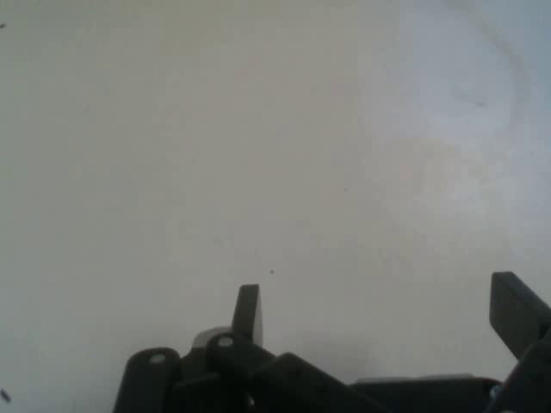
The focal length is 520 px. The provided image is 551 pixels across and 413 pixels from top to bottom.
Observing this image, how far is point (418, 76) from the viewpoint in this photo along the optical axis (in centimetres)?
32.8

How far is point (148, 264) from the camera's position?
0.319m

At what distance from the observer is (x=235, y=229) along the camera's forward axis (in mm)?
320

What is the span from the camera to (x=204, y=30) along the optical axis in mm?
340

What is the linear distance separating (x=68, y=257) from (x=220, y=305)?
0.099 metres

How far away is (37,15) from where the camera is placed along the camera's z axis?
0.347 meters

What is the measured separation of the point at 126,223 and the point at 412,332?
185 millimetres

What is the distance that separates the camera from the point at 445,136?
0.322 meters

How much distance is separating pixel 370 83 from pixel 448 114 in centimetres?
5.2

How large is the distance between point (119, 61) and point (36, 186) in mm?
95

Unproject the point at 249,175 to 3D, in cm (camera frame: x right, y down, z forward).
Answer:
(-1.7, -1.9, 32.4)

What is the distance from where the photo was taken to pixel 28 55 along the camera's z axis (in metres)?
0.343

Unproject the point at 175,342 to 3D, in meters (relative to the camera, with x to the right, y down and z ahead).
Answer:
(-0.060, 0.081, 0.312)

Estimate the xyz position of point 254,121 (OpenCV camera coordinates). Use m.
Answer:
(-0.014, -0.053, 0.329)

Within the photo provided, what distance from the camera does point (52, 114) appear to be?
0.336m

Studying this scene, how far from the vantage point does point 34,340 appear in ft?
1.036

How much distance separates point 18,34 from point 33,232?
0.132 meters

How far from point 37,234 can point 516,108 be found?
1.000ft
